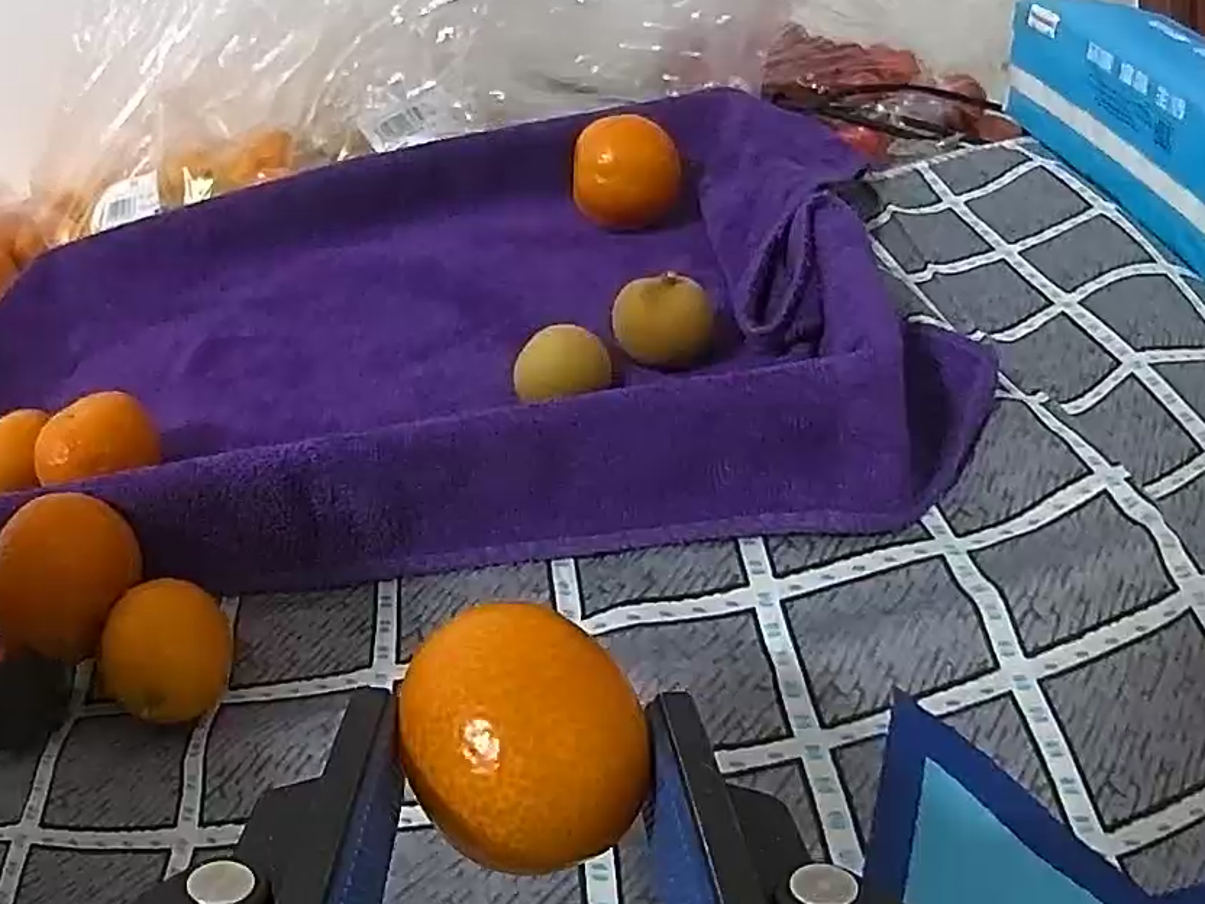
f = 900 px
[request] Which half of the picture (right or left) would you mask so that the part of the purple towel at (316,336) disappears?
[reply] left
[request] Hooking the purple towel at (316,336) and towing it rightward across the picture would take it which way, toward the centre or away from the centre?
[reply] toward the centre
